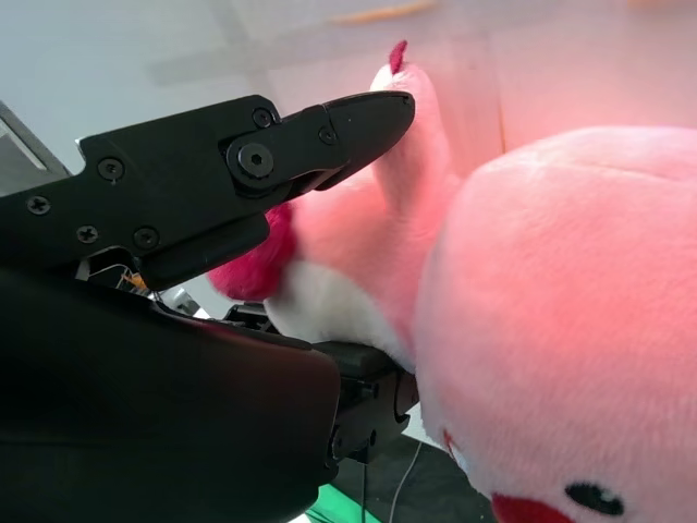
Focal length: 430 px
Q: camera distance: the point at x=291, y=461 less than the point at x=538, y=71? Answer yes or no.
A: Yes.
Q: Is the point at x=383, y=344 nearer to the camera than the point at x=124, y=213, or the other way round?
A: The point at x=124, y=213.
Q: What distance is the point at x=356, y=376 from the camera at?
A: 10.6 cm.
Q: Report the depth value at the point at x=223, y=177.
A: 7.6 cm.
